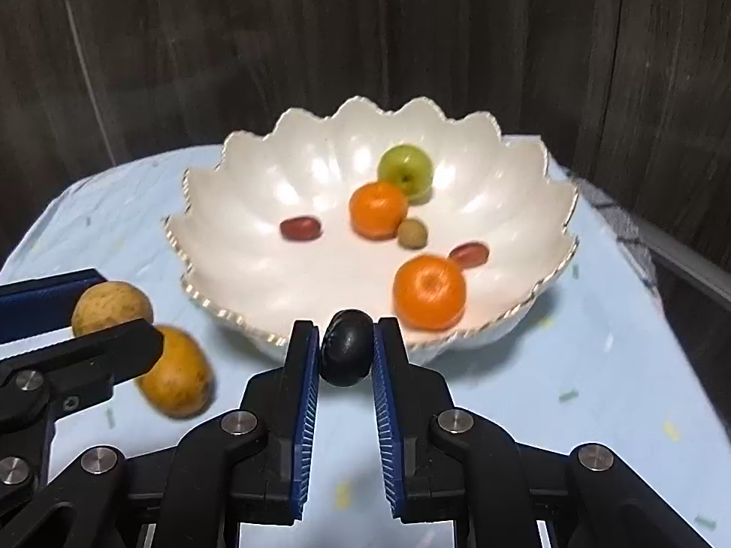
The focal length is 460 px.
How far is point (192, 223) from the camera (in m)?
0.315
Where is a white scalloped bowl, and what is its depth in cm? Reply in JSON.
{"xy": [251, 278], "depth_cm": 32.8}
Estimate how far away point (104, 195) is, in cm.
45.0
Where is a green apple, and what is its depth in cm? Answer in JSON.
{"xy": [405, 167], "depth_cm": 37.1}
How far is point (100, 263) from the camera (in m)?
0.363
